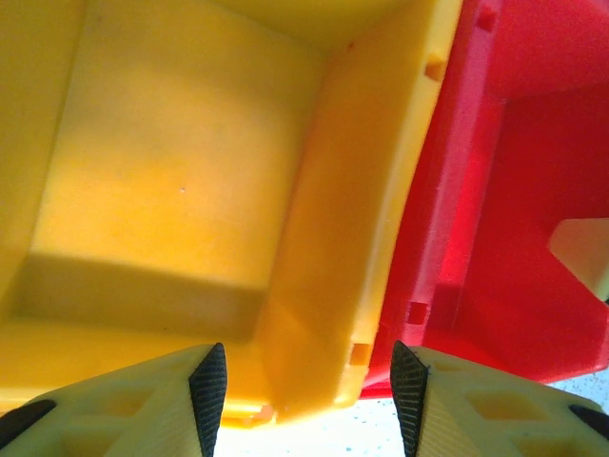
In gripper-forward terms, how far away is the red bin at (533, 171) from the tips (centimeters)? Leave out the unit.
11.8
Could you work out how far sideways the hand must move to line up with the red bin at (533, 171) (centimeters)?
11.6 right
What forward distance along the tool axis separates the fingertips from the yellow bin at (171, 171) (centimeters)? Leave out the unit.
8.0
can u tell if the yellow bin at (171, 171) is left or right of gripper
left
